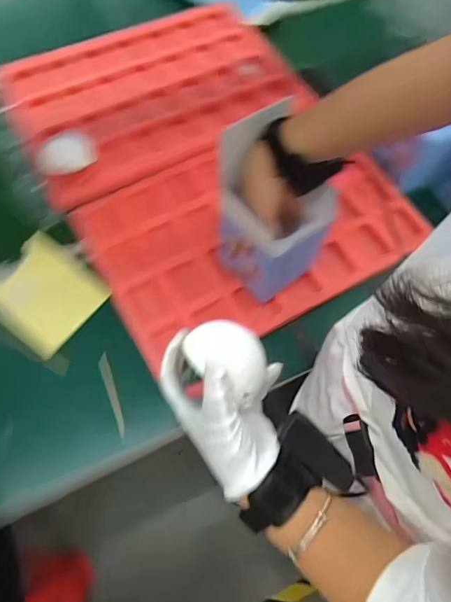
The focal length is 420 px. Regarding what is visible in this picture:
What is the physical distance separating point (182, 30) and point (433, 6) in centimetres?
76.6

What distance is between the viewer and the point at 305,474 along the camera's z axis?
34.2 cm

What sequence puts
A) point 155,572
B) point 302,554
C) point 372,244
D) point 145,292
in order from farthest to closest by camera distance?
point 155,572 > point 372,244 > point 145,292 > point 302,554

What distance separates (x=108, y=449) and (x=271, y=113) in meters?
0.783

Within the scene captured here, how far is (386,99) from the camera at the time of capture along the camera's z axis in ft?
1.263

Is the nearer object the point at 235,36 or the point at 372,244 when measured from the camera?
the point at 372,244

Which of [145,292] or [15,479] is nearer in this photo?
[145,292]

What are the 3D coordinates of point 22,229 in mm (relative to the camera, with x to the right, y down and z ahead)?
(-329, -115, 664)

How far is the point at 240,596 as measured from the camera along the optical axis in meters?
1.084

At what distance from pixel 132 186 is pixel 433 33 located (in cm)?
104.9

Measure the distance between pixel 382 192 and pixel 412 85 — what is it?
35.6cm

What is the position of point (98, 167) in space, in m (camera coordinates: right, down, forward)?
(-0.202, -0.212, 0.658)

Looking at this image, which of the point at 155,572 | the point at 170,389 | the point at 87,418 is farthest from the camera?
the point at 155,572

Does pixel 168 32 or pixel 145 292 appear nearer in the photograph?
pixel 145 292

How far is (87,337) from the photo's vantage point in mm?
607

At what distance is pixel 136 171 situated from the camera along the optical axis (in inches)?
27.04

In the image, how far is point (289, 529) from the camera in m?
0.317

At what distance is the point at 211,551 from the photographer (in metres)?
1.096

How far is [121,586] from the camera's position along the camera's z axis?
1009mm

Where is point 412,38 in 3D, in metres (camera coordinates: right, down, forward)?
(0.511, -0.720, 1.159)

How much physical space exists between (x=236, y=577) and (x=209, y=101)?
3.749 ft

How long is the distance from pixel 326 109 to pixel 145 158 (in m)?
0.376

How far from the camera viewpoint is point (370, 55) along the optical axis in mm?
1085
